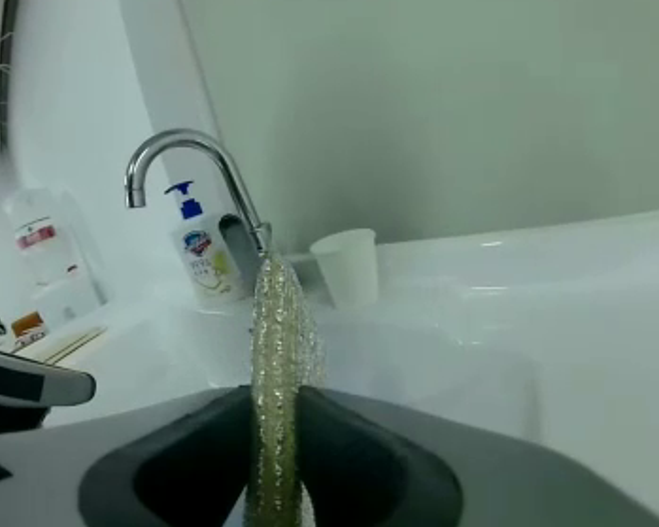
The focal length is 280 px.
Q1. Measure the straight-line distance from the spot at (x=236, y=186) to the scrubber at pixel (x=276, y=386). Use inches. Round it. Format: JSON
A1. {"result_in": 12}

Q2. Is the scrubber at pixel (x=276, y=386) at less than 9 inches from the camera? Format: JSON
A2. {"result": true}

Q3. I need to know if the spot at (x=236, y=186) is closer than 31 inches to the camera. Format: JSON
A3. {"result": true}

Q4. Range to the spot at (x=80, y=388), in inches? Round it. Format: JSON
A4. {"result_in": 6}

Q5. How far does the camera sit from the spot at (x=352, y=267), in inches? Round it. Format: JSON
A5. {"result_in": 12}

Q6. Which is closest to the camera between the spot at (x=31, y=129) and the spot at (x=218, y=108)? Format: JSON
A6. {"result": "spot at (x=218, y=108)"}

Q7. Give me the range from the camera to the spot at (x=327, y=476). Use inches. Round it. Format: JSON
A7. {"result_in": 3}

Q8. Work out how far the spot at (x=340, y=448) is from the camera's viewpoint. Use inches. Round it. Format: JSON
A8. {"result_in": 3}

